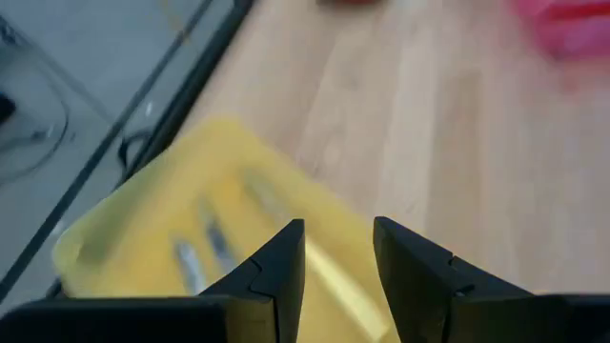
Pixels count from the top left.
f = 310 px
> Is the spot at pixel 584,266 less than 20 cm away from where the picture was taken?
no
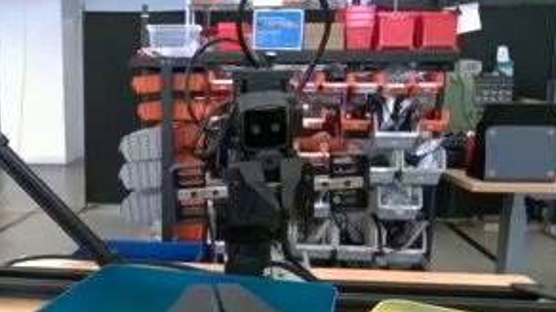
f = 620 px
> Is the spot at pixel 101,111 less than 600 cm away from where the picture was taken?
yes
